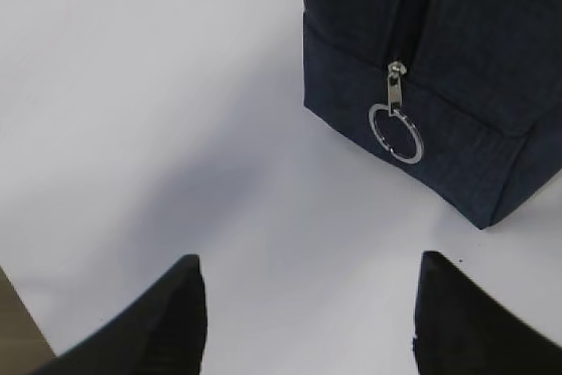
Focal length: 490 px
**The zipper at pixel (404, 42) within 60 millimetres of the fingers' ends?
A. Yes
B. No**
B

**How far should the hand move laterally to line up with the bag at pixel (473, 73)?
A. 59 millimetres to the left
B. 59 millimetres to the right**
B

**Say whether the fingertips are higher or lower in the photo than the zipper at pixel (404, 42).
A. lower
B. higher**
A

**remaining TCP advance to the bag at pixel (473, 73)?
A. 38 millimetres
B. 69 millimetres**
B

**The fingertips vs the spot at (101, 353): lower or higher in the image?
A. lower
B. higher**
B

